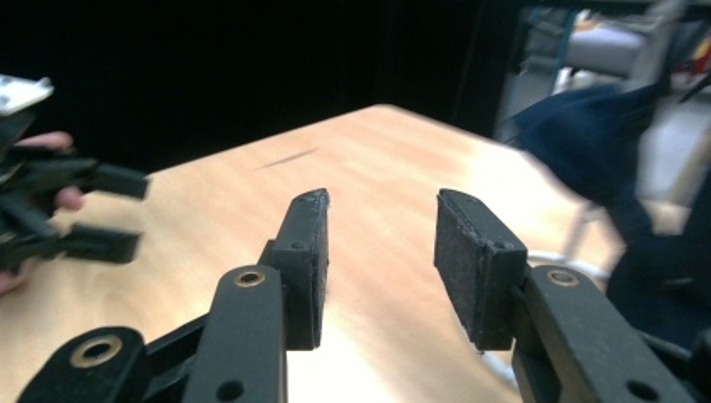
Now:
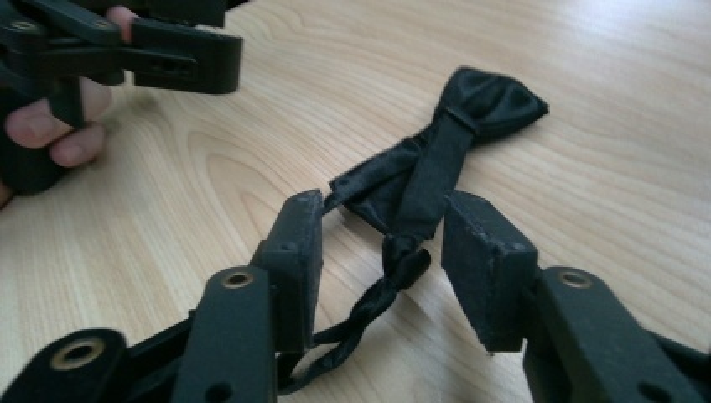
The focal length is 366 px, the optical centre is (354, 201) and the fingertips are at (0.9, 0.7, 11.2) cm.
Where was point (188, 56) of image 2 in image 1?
[104, 244]
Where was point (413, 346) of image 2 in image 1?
out of view
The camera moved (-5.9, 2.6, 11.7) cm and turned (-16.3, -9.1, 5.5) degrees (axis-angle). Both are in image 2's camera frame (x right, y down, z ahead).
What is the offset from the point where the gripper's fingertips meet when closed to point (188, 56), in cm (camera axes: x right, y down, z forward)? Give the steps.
Match in image 1: (104, 244)
Lens distortion: small
Without the rotation = (104, 244) rotated by (16.3, 9.1, -5.5) degrees = (182, 159)
Parallax in y = 159 - 56 = 103 px
Pixels from centre = 159 - 201 = -42 px
Depth = (focal length * move down - pixels from centre * move ahead) / parallax = (366 * 2.6 - (-42) * 11.7) / 103 = (951.6 - (-491.4)) / 103 = 1443 / 103 = 14.0 cm
Right of the camera = (x - centre x) * depth / focal length = (188 - 354) * 14.0 / 366 = -6.3 cm
Down from the camera = (y - centre y) * depth / focal length = (56 - 201) * 14.0 / 366 = -5.5 cm
Offset = (right, down, depth) - fingertips = (-6.3, -5.5, 14.0) - (0.9, 0.7, 11.2) = (-7.2, -6.2, 2.8) cm
Is that point where the fingertips would close? no
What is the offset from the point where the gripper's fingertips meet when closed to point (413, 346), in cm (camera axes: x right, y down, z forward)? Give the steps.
Match in image 1: out of view, so can't triangulate
Estimated depth ≈ 11.1 cm
Right of the camera = (x - centre x) * depth / focal length = (413 - 354) * 11.1 / 366 = 1.8 cm
Down from the camera = (y - centre y) * depth / focal length = (346 - 201) * 11.1 / 366 = 4.4 cm
Offset = (right, down, depth) - fingertips = (1.8, 4.4, 11.1) - (0.9, 0.7, 11.2) = (0.9, 3.7, -0.1) cm
Is that point where the fingertips would close? no
